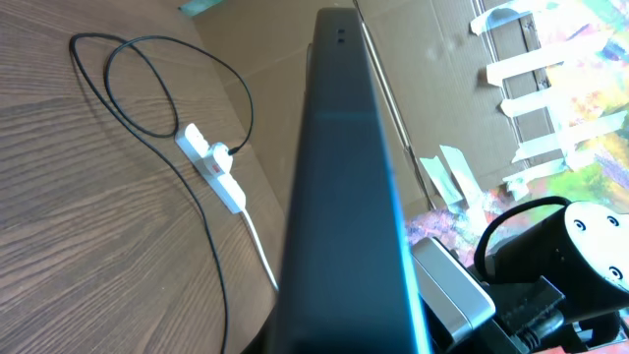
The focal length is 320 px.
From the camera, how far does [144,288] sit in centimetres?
38.1

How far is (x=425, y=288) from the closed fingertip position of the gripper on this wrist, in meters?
0.067

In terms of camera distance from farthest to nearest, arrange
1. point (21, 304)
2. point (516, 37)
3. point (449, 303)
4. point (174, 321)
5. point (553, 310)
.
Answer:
point (516, 37) > point (174, 321) > point (21, 304) > point (553, 310) > point (449, 303)

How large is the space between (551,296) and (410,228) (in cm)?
86.6

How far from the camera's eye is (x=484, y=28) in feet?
2.865

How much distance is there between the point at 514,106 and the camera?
92.0 centimetres

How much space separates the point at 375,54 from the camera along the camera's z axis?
2.980ft

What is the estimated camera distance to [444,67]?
90.6 centimetres

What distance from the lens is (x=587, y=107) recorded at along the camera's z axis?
35.67 inches

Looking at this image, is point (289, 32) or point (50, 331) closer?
point (50, 331)

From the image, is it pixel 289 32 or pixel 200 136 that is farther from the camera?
pixel 289 32

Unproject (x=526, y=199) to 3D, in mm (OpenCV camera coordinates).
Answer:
(654, 67, 983)

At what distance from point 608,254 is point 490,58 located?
0.881 meters

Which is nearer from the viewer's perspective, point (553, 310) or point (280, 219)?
point (553, 310)

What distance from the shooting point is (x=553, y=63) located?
88.3cm

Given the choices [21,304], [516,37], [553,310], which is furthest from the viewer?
[516,37]

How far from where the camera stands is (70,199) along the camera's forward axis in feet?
1.092

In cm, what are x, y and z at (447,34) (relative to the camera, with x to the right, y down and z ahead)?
(36.8, -39.8, 88.5)

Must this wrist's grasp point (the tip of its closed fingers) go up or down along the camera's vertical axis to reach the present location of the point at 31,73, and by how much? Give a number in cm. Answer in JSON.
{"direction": "up", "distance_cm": 14.8}

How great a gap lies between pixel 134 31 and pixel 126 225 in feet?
1.301

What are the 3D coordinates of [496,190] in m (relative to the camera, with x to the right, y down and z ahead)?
(0.561, 0.039, 0.982)

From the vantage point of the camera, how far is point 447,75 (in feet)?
2.987

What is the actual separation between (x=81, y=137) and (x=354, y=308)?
0.443 meters

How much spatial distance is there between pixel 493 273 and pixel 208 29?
975 millimetres

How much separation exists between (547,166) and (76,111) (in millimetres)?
1147

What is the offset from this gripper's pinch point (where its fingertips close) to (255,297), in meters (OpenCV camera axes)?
(-0.118, 0.202, 0.532)

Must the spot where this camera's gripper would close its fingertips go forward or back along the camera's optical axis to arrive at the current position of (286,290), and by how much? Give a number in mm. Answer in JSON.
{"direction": "back", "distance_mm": 47}
